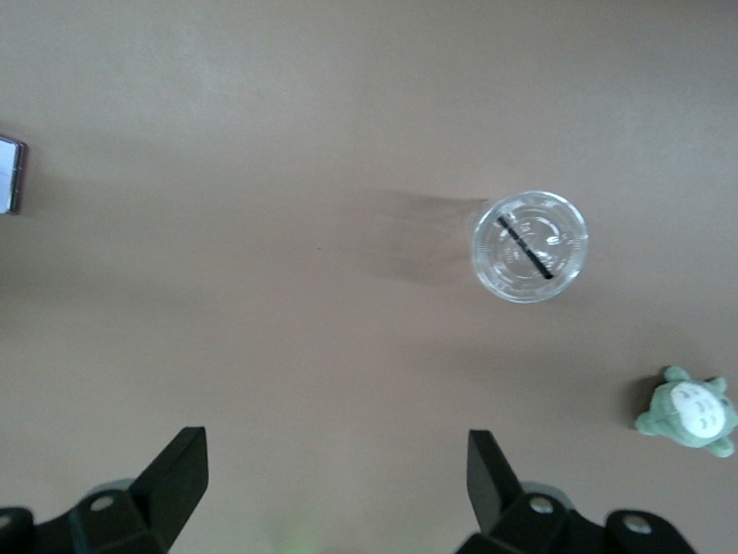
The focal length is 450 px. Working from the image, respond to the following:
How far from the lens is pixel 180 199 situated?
0.521 meters

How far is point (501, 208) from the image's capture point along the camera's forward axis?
38.1 centimetres

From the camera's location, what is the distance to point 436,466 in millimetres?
604

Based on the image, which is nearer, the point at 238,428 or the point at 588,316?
the point at 588,316

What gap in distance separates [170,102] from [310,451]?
0.467 metres

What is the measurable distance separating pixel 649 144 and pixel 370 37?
331 millimetres

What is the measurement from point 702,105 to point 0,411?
0.946 m

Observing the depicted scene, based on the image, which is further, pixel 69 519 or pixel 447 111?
pixel 447 111

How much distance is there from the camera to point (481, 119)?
1.616 ft

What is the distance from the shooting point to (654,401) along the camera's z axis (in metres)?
0.545

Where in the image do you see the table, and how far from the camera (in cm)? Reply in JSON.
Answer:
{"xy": [337, 463], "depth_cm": 60.6}

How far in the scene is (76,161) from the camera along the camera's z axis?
0.513 meters

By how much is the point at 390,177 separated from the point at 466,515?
0.475 metres

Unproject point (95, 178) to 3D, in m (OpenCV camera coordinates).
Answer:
(-0.324, -0.118, 0.517)

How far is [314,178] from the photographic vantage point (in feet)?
1.680

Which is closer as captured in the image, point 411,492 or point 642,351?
point 642,351

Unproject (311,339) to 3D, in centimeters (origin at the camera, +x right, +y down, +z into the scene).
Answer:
(-7.5, 7.7, 56.2)

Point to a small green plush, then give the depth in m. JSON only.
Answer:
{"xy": [690, 413], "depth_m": 0.503}

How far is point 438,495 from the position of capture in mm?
616
